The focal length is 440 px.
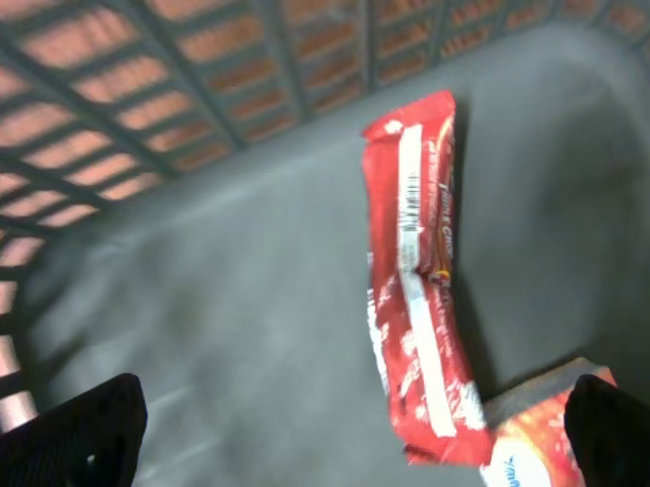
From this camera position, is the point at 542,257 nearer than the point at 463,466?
No

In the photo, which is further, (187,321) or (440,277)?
(187,321)

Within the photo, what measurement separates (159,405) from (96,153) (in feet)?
0.426

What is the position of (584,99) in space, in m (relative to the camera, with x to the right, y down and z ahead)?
(0.145, -0.081, 0.235)

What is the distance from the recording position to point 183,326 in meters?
0.236

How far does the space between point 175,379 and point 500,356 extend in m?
0.169

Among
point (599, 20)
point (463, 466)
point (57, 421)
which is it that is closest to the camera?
point (57, 421)

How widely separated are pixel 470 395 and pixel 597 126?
0.537 feet

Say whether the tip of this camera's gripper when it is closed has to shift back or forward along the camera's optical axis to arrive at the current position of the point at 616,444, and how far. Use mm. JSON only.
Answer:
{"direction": "back", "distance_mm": 21}

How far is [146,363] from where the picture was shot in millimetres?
235

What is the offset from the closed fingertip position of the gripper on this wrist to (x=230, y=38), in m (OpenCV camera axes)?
(-0.037, -0.103, 0.056)

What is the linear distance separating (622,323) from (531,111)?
0.124 metres

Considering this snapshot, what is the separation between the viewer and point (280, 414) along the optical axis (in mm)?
228

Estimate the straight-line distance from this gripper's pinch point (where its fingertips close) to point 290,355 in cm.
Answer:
14.1

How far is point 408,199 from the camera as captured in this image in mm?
203

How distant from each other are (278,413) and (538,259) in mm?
159

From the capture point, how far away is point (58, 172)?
18.5 centimetres

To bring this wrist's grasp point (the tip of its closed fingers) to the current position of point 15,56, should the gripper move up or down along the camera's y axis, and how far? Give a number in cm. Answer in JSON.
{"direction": "up", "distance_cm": 8.6}

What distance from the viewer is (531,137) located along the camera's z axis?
235mm

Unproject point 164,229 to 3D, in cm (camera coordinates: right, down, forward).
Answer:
(-8.5, -0.8, 24.0)

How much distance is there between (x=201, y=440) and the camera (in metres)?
0.229

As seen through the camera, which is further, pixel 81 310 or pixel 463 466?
pixel 81 310

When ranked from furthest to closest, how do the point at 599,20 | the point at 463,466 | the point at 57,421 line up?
the point at 599,20, the point at 463,466, the point at 57,421

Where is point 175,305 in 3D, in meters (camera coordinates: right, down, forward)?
(-0.078, 0.032, 0.237)

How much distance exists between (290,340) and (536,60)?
0.206 metres

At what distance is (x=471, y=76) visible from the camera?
0.238m

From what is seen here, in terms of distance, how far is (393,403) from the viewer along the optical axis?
0.201 meters
